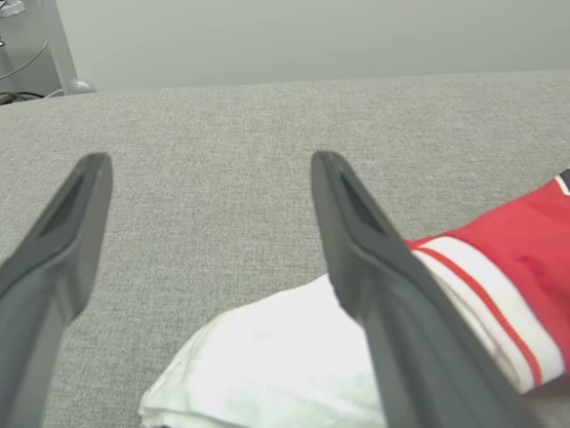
**Is the spot at pixel column 328, row 12 nearer the camera than the spot at pixel column 4, row 45 is? Yes or no?**
Yes

**Is the gap between the camera and the spot at pixel column 51, row 265 smaller than 52 mm? Yes or no?**
No

**What's the length of the vector from the spot at pixel column 232, row 60 to the spot at pixel column 373, row 220? I need it in millimeters.**
589

**how far the spot at pixel column 328, row 12 from the spot at pixel column 416, row 138
I need it in millimeters.**
333

